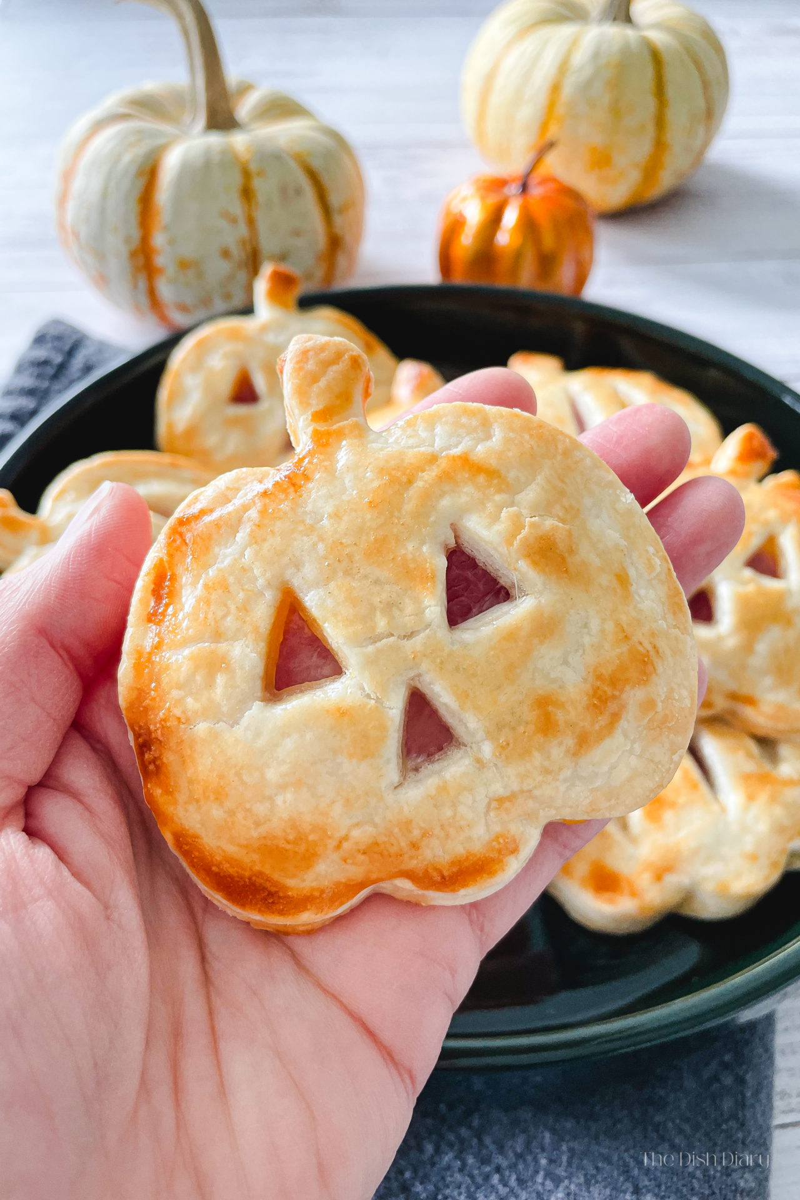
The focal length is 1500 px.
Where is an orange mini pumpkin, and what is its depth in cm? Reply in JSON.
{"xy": [517, 233], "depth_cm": 38.8}
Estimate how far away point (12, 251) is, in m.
0.447
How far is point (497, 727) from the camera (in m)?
0.225
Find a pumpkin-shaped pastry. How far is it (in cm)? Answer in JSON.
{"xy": [399, 653], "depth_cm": 22.5}
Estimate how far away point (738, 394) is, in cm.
34.2
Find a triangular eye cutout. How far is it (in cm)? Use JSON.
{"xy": [296, 650], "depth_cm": 23.9}
